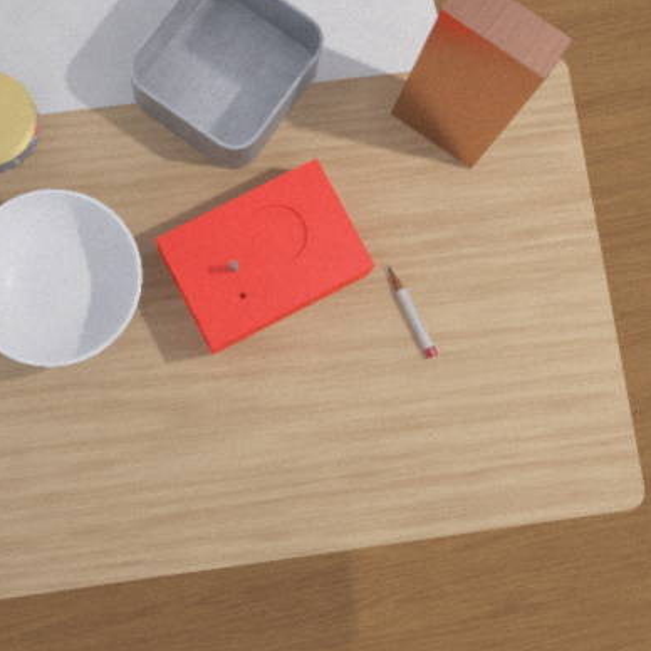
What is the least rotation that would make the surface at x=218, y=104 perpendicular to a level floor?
90°

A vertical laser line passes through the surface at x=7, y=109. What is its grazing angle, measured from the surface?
90°

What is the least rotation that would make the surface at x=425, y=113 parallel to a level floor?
90°

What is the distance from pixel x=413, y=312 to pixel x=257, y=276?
6 inches

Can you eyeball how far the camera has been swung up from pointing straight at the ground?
9°

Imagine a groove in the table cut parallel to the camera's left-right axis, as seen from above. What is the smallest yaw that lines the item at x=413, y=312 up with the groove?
64°

